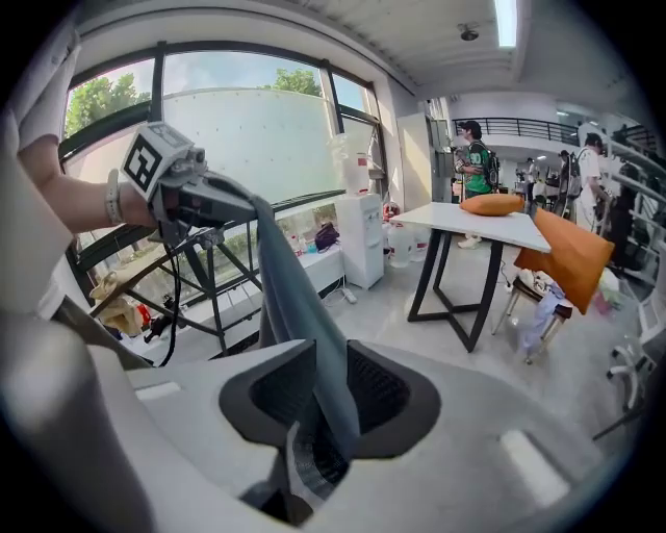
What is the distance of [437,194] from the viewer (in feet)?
6.526

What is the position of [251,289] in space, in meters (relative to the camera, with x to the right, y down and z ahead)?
(-0.576, 0.200, 1.076)

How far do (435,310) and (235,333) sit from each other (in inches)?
58.80

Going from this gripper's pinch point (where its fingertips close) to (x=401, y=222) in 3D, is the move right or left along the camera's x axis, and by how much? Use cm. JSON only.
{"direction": "right", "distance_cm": 35.0}

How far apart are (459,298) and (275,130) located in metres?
2.152

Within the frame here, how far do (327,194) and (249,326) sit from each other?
3.356ft

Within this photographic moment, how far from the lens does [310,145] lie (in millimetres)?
1364

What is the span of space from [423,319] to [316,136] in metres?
1.927

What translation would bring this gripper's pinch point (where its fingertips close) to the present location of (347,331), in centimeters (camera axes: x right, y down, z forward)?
(12.9, 44.6, 97.5)

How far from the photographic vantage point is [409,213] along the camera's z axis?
2.693 feet

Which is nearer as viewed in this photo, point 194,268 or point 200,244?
point 200,244

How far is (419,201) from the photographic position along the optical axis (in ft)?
6.515

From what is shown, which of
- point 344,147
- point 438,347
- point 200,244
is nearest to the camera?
point 200,244

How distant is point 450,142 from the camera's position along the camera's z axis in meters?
1.596

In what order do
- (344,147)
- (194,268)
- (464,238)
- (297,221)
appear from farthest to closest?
(464,238) → (297,221) → (344,147) → (194,268)

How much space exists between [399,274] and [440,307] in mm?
592

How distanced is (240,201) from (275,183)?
4.222 ft

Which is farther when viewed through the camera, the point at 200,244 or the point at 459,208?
the point at 459,208

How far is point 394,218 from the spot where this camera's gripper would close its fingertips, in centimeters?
79.8

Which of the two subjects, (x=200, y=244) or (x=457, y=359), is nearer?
(x=200, y=244)

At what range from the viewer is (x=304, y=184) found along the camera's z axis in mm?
1449

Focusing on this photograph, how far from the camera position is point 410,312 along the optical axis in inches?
39.45

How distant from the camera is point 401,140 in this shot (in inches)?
69.46

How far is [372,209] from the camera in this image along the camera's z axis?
1.214 metres

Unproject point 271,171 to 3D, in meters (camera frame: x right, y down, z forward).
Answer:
(-0.507, -0.786, 1.199)

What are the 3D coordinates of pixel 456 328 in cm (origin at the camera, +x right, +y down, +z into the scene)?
(84.8, 44.3, 84.7)

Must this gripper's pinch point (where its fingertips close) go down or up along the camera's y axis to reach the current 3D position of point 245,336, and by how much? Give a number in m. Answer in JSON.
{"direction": "down", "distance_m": 0.493}
